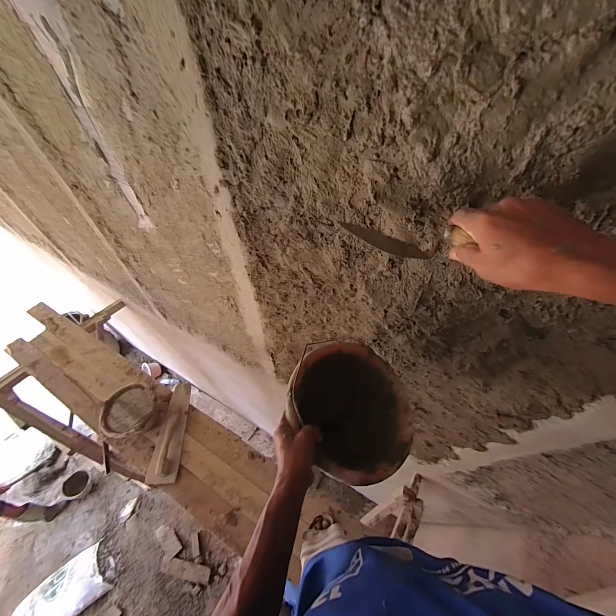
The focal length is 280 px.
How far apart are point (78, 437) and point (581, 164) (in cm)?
295.5

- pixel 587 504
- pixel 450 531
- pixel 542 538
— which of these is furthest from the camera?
pixel 450 531

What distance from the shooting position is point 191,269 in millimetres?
1051

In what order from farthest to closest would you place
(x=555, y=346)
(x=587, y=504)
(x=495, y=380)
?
(x=587, y=504)
(x=495, y=380)
(x=555, y=346)

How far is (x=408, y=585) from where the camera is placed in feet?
0.771

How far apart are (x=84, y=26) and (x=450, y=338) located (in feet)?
2.963

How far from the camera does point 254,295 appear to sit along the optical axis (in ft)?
2.938

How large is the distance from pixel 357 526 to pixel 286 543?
40.44 inches

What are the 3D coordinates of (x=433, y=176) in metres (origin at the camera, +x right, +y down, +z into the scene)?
(0.162, -0.171, 0.365)

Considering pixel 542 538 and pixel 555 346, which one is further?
pixel 542 538

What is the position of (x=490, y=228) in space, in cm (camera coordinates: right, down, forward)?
(16.8, -7.3, 26.0)

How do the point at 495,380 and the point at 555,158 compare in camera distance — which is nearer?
the point at 555,158

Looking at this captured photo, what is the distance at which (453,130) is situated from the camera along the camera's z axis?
32.5cm

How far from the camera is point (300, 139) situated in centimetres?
43.4

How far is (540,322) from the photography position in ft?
1.456

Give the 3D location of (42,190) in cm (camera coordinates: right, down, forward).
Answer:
(-119.2, -52.8, 126.4)

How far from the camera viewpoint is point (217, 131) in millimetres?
508

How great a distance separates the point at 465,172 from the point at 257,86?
32.0 centimetres

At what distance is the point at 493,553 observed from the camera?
1.214m

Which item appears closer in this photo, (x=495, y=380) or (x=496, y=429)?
(x=495, y=380)

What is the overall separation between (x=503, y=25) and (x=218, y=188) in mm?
516

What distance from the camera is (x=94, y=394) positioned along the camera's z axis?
5.326ft

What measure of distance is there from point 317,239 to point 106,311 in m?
2.023
